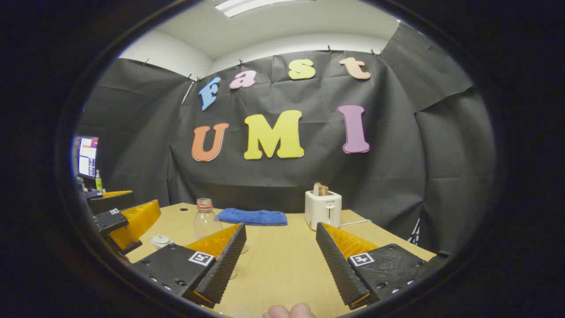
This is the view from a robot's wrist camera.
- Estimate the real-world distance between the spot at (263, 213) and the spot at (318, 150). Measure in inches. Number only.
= 18.3
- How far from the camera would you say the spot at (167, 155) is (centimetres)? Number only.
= 91.5
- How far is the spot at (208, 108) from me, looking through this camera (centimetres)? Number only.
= 95.1
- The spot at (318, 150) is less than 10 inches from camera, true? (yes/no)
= no
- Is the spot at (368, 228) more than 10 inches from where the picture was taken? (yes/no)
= yes
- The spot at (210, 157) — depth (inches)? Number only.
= 34.5
